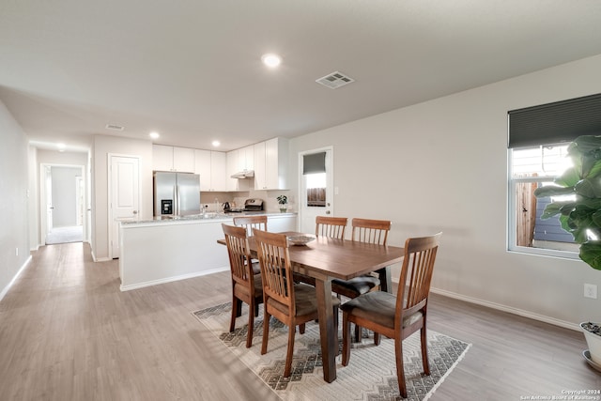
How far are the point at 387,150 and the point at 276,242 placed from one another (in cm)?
265

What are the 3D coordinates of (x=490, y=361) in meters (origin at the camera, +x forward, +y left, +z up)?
(1.98, -1.40, -1.18)

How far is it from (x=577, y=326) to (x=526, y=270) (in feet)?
1.81

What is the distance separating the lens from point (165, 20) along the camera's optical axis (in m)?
1.81

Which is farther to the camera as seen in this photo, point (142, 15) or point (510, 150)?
point (510, 150)

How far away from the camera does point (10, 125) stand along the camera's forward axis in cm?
379

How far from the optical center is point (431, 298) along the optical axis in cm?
323

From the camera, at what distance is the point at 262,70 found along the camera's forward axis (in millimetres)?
2545

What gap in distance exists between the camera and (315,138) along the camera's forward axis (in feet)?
16.3

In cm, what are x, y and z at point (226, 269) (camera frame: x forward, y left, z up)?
(445, 122, -115)

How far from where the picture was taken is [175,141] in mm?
5594

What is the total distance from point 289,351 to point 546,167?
2.96 m

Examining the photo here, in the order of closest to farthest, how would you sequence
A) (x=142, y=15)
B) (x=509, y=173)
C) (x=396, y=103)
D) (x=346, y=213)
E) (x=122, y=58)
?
(x=142, y=15)
(x=122, y=58)
(x=509, y=173)
(x=396, y=103)
(x=346, y=213)

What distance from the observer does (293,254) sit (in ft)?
7.18

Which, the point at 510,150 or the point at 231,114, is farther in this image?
the point at 231,114

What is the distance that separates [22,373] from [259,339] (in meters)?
1.64

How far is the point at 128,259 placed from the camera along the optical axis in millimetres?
3553

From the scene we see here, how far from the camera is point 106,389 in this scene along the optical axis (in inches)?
67.7

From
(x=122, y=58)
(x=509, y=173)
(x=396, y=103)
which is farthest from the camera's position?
(x=396, y=103)

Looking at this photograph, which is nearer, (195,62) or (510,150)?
(195,62)

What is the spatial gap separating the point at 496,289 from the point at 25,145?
7.86 m

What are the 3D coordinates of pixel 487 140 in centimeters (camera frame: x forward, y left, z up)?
(290, -202, 65)

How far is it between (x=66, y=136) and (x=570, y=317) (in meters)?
7.77
